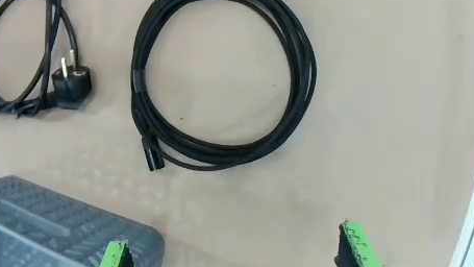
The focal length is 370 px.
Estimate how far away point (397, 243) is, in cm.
32.9
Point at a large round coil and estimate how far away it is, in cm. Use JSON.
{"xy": [221, 71], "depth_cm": 33.1}
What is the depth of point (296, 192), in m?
0.33
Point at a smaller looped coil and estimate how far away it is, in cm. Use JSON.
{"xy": [19, 45], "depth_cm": 34.7}
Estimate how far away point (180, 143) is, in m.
0.33
